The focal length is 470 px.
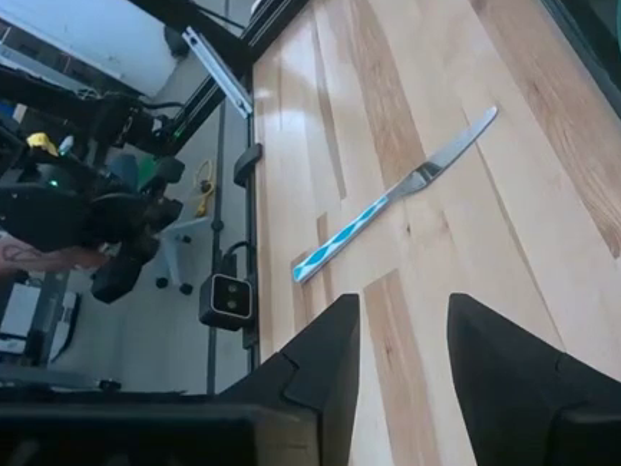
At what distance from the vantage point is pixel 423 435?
288 millimetres

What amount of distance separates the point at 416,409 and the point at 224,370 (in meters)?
1.885

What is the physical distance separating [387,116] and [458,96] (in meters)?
0.080

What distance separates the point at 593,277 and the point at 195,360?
2.240 metres

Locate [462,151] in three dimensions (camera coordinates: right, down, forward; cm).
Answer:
(11.6, -6.2, 34.5)

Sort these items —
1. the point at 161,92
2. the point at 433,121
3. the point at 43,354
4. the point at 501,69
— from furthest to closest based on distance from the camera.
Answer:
the point at 161,92, the point at 43,354, the point at 433,121, the point at 501,69

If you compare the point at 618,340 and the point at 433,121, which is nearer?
the point at 618,340

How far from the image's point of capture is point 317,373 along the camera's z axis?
6.7 cm

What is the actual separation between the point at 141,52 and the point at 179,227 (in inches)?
76.74

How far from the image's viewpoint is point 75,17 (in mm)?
3688

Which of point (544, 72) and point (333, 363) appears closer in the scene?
point (333, 363)

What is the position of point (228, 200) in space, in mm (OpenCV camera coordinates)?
(-437, -180, 2602)

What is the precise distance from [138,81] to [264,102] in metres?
3.862

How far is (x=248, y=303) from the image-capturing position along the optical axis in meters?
0.481

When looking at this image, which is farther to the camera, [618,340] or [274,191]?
[274,191]

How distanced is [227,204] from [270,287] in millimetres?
2158

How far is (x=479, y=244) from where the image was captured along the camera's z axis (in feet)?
0.999

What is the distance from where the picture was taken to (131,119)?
81.1cm

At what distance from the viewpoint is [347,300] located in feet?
0.335

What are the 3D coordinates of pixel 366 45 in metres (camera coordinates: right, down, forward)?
(0.062, -0.207, 0.507)

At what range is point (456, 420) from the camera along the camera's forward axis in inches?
10.78

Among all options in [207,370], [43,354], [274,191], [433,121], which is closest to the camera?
[433,121]

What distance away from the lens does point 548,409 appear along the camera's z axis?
0.188 ft
